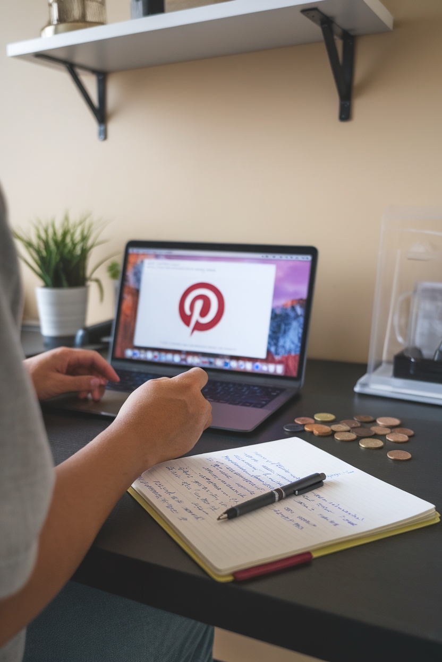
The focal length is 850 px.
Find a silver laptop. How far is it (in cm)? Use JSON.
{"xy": [211, 324], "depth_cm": 111.7}
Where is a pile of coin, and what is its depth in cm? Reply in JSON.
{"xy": [356, 430], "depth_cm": 89.2}
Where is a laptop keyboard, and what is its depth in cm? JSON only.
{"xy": [209, 390], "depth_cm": 103.3}
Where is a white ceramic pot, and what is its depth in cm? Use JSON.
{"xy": [61, 310], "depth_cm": 125.4}
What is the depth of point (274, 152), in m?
1.199
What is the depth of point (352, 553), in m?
0.677
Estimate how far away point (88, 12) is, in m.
1.171
